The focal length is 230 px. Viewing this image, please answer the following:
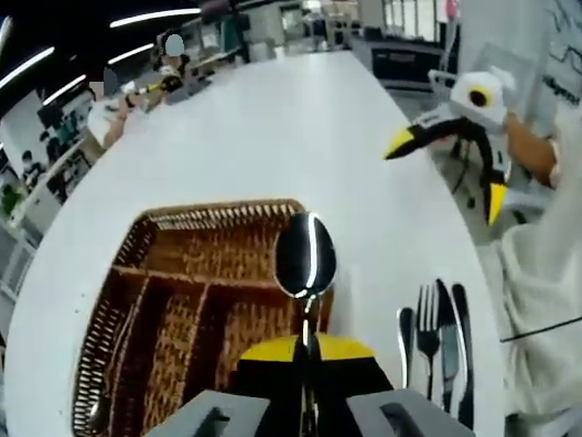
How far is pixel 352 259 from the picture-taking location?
245 millimetres

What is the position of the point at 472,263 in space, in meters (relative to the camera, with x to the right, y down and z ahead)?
(0.212, 0.048, 0.209)

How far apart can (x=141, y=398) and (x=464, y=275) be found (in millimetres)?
384

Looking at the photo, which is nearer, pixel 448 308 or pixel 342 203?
pixel 448 308

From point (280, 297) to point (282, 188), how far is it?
0.184 meters

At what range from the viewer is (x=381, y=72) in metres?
2.136

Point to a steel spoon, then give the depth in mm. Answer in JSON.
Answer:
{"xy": [306, 255], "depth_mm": 161}

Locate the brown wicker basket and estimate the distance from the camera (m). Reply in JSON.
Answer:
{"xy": [175, 320], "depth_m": 0.220}

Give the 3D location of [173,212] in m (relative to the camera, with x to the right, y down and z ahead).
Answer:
(-0.157, -0.010, 0.285)

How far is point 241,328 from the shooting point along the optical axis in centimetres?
20.7

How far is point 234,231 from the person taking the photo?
297 mm

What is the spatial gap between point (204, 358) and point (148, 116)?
1.246 meters

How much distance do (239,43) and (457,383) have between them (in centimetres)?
184.1

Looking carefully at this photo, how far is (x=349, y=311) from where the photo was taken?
20.7 cm

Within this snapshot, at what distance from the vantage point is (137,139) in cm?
72.9

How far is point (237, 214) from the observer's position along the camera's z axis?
0.276m

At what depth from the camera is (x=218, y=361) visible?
18.5cm

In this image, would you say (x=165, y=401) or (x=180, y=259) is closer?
(x=165, y=401)

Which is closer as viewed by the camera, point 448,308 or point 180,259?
point 448,308
